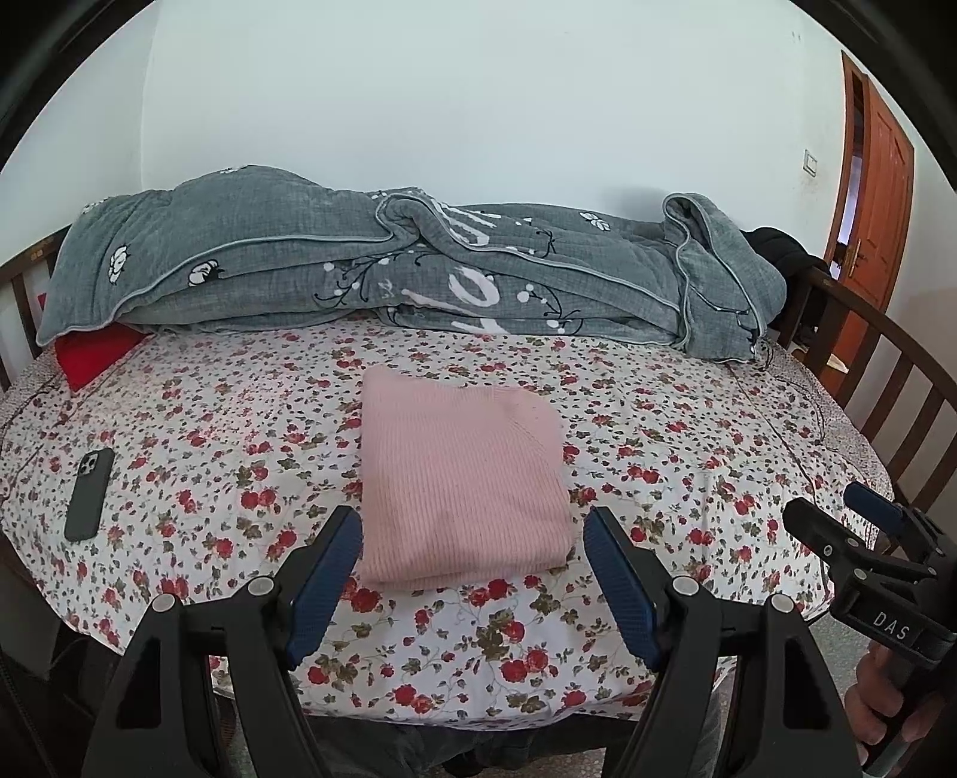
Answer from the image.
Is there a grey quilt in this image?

Yes.

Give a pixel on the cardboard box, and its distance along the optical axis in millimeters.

I can't tell, because I don't see any cardboard box.

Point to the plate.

There isn't a plate in this view.

